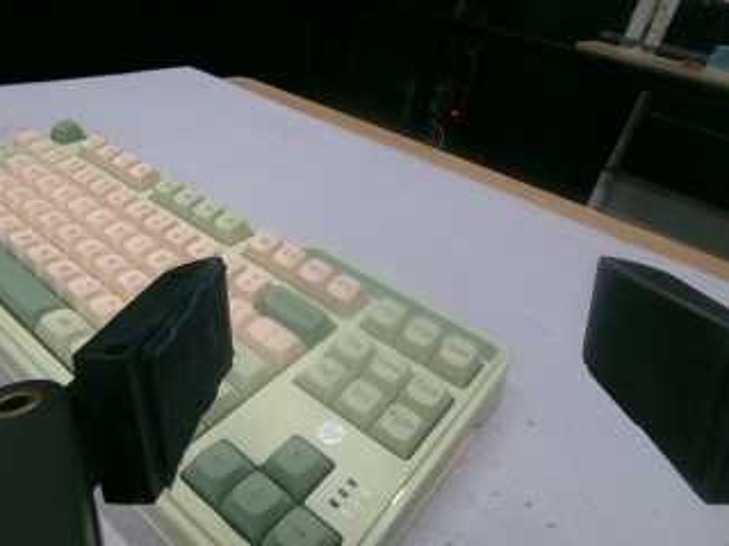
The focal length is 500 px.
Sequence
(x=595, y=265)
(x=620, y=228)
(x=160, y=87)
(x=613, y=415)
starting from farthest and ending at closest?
(x=160, y=87) > (x=620, y=228) > (x=595, y=265) > (x=613, y=415)

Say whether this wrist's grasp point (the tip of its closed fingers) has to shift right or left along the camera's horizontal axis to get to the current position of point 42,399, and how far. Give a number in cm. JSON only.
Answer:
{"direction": "left", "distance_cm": 5.0}

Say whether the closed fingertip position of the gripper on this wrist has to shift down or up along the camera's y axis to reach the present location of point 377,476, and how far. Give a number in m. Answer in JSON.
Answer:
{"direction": "down", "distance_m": 0.067}

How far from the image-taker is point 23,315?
217 mm

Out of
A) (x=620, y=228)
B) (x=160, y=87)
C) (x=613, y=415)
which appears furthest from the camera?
(x=160, y=87)

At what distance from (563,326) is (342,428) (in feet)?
0.61

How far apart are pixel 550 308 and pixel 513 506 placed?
159 mm

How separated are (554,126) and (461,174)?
135.5 centimetres

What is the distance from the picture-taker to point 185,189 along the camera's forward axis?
306mm

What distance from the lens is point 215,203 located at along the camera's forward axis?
0.30 m

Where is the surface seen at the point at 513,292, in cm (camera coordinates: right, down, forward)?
(10.3, 1.3, 34.0)

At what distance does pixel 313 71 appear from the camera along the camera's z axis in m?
1.51

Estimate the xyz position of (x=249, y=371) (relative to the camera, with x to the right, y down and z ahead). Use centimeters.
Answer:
(-4.7, 4.1, 20.3)

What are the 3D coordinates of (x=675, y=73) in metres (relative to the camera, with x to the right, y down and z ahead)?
(0.655, -0.420, 1.031)

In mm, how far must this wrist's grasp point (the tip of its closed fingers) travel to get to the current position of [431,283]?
224

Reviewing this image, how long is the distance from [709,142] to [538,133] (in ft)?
1.75

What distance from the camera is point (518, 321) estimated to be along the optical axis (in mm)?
313

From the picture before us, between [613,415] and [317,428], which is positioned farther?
[613,415]

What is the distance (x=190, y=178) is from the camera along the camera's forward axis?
0.41 metres

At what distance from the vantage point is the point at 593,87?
5.125ft

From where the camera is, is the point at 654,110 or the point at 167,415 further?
the point at 654,110

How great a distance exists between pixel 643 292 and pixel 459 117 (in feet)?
6.93

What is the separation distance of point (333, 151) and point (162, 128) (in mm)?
169

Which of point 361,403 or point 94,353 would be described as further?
point 361,403

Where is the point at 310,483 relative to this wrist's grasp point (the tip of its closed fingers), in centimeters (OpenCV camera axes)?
(-2.8, 6.7, 6.0)

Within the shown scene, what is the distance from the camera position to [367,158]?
19.92 inches

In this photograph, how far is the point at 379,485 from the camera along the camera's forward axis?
0.18 meters
